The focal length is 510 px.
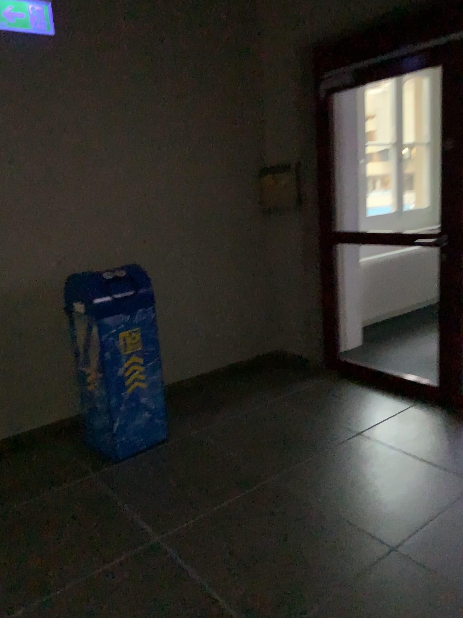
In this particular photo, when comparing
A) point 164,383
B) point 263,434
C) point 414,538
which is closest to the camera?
point 414,538

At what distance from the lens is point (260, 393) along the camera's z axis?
3721mm

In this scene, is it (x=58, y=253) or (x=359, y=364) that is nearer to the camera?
(x=58, y=253)

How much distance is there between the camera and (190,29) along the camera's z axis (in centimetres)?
363

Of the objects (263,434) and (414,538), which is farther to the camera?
(263,434)

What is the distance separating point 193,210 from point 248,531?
2.35m

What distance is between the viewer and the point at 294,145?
4.02m

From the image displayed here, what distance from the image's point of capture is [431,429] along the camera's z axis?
2.98m

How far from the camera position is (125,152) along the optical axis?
3.43m

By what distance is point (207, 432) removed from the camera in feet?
10.5

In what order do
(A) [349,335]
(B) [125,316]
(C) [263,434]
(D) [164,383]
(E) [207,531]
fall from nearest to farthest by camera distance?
(E) [207,531]
(B) [125,316]
(C) [263,434]
(D) [164,383]
(A) [349,335]

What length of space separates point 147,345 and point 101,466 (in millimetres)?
719

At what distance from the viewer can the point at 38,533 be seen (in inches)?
91.7

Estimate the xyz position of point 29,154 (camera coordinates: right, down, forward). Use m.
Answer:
(-1.20, -0.88, 3.06)

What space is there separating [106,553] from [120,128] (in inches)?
99.8

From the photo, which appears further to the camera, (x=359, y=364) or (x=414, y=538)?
(x=359, y=364)

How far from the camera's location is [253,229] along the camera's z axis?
4.20 m

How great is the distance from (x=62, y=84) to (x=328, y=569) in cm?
298

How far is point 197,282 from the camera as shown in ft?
12.9

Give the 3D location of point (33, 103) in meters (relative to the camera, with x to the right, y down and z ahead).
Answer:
(-1.17, -1.18, 3.05)

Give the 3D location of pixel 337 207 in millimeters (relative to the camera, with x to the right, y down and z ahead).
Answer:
(865, -763, 4133)

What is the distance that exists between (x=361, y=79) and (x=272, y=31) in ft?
2.87

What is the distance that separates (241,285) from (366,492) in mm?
2119
